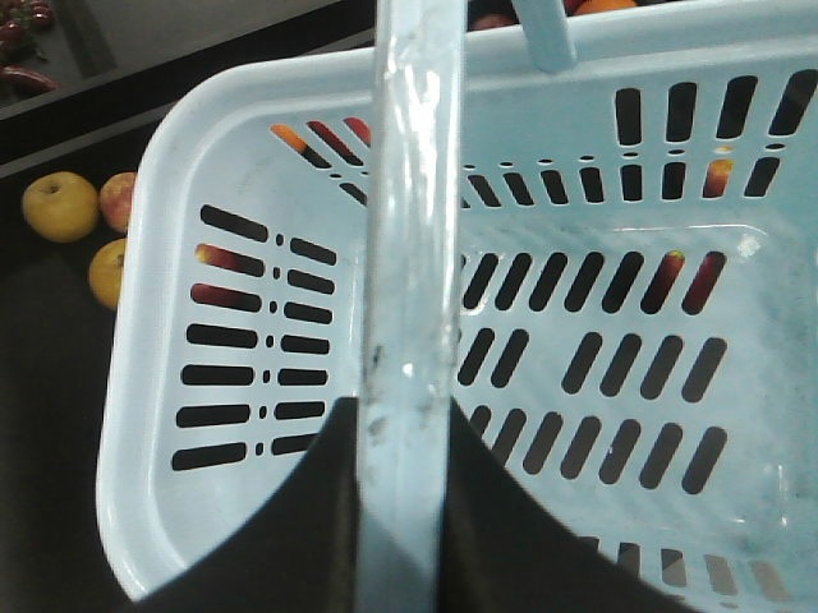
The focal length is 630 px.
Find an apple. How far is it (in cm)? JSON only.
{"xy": [60, 211], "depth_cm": 70.2}
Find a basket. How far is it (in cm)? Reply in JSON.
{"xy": [640, 313], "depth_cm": 31.2}
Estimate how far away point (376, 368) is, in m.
0.09
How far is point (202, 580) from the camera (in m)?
0.06
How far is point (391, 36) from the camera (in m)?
0.10
